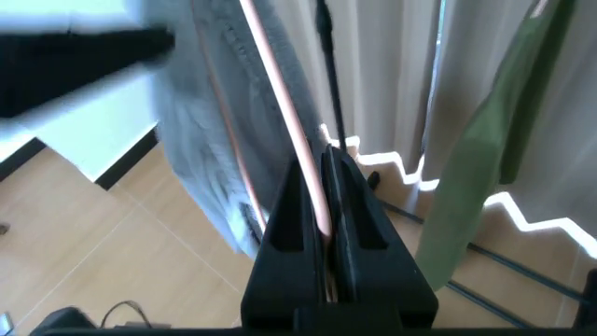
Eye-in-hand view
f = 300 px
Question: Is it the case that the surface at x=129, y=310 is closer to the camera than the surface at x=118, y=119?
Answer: Yes.

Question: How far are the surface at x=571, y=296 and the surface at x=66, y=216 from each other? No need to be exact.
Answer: Around 214 centimetres.

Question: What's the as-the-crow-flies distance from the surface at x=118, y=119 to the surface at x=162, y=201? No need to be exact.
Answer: Around 61 centimetres.

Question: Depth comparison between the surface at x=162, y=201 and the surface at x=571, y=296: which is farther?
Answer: The surface at x=162, y=201.

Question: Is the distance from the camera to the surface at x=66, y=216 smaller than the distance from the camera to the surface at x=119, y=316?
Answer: No.

